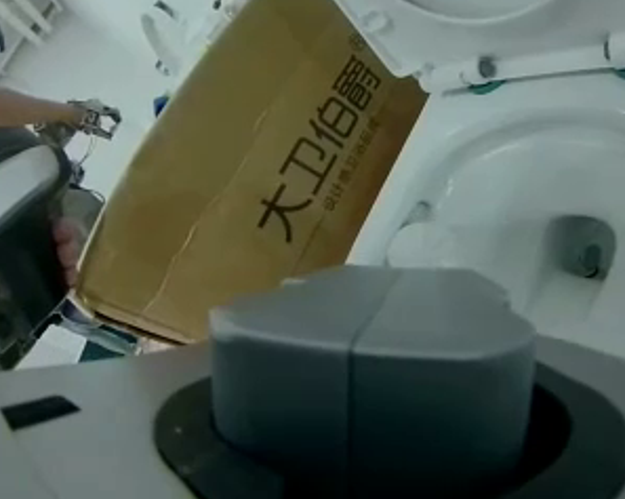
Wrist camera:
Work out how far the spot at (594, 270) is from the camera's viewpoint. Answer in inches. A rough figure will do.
approximately 13in
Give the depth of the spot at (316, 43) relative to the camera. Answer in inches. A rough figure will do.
approximately 18in
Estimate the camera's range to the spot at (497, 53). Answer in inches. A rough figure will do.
approximately 9in
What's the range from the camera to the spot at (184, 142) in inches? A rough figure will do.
approximately 17in
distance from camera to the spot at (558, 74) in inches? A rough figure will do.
approximately 8in
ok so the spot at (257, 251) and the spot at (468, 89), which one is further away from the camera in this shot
the spot at (257, 251)
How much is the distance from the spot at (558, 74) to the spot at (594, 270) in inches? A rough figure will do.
approximately 11in
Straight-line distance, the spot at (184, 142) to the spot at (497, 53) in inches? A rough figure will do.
approximately 16in
